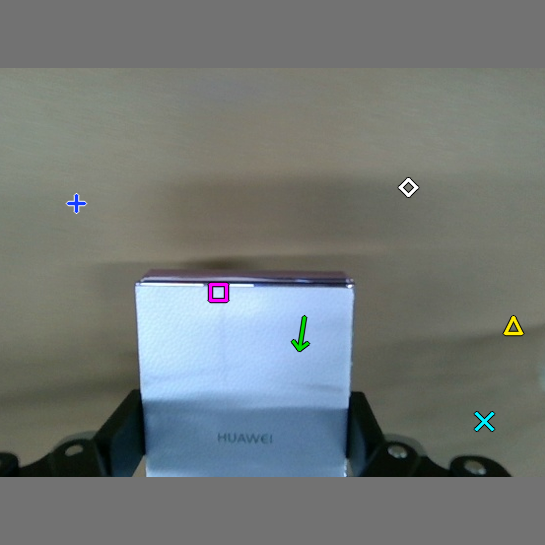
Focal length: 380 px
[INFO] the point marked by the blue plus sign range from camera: 7 inches.
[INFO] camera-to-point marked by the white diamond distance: 8 inches.
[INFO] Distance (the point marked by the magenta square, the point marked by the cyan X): 8 inches.
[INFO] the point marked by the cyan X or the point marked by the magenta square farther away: The point marked by the cyan X.
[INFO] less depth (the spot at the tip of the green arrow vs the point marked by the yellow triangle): The spot at the tip of the green arrow.
